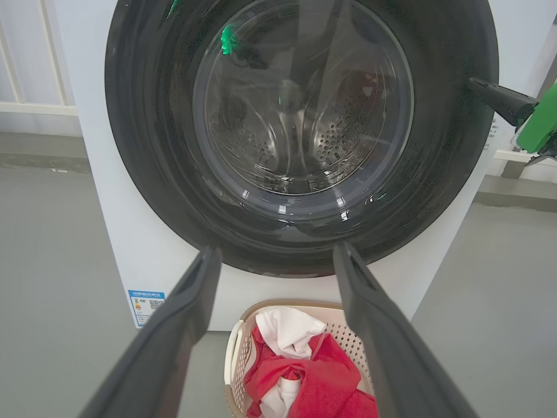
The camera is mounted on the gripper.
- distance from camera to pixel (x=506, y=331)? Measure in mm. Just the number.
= 710
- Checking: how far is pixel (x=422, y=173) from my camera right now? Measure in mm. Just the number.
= 413
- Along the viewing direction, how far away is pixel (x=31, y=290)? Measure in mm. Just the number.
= 723
